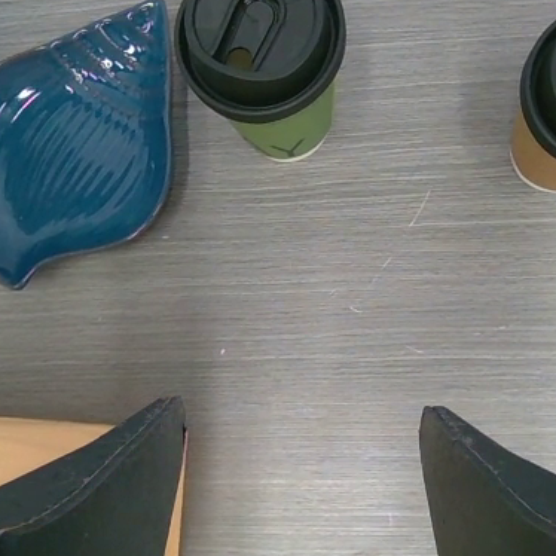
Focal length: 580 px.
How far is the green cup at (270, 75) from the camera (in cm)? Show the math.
Real span ≈ 7.8 cm
Edges: (186, 75), (335, 75)
Span in pixels = 335 - 186 = 149 px
Depth = focal length * real span / span in pixels = 580 * 7.8 / 149 = 30.4 cm
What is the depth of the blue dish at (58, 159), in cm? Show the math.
Real span ≈ 14.6 cm
Edges: (31, 51), (112, 242)
Span in pixels = sqrt((112 - 31)^2 + (242 - 51)^2) = 207 px
Depth = focal length * real span / span in pixels = 580 * 14.6 / 207 = 40.9 cm
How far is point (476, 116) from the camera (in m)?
0.392
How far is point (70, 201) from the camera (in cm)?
40.4
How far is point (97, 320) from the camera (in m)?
0.415
